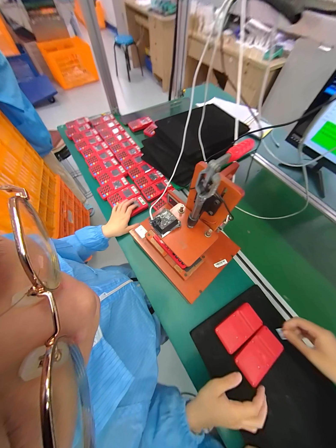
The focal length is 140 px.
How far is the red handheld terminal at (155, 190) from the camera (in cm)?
57.7
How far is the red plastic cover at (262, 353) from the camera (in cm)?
35.2
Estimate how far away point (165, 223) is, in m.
0.328
